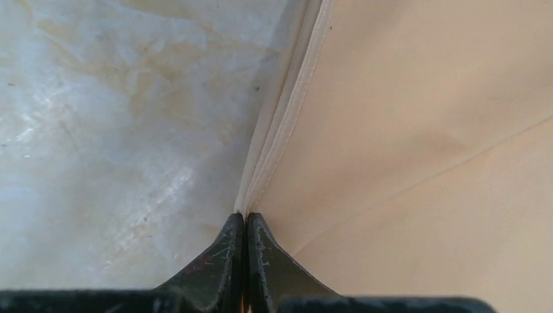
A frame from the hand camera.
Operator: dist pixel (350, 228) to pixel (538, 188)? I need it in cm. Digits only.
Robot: 10.4
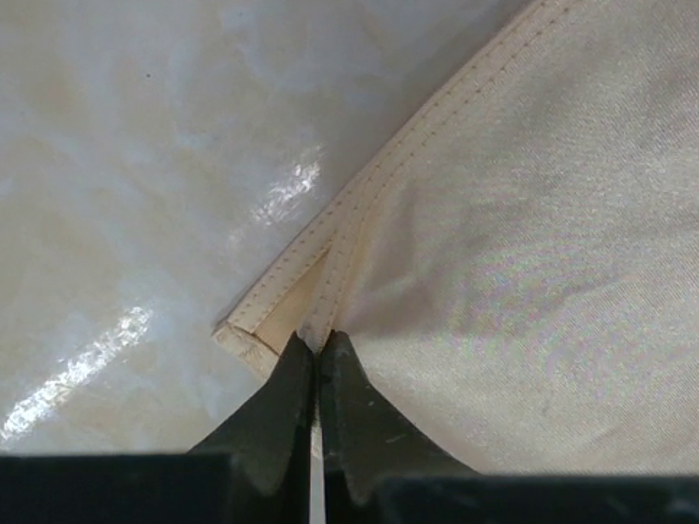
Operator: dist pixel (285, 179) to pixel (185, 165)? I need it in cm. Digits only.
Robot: 2.5
